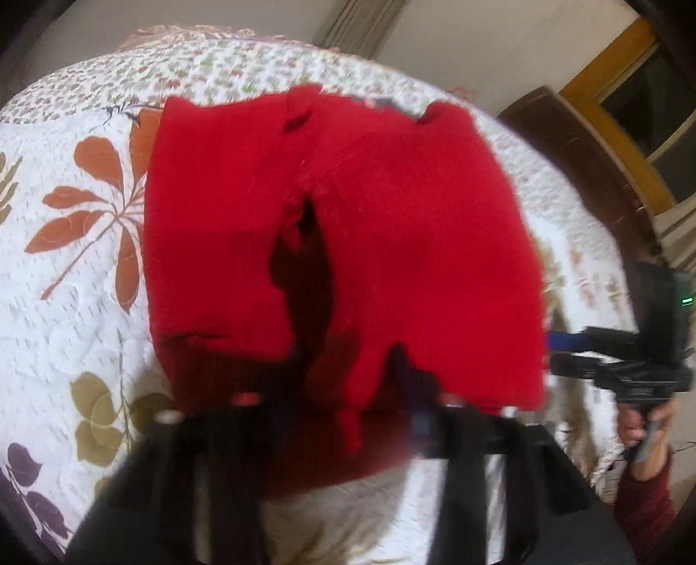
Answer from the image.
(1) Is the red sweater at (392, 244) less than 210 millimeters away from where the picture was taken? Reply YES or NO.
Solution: YES
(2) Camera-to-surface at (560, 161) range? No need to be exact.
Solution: 1024 millimeters
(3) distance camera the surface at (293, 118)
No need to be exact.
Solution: 160 millimeters
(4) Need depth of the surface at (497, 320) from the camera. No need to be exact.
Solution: 110 millimeters
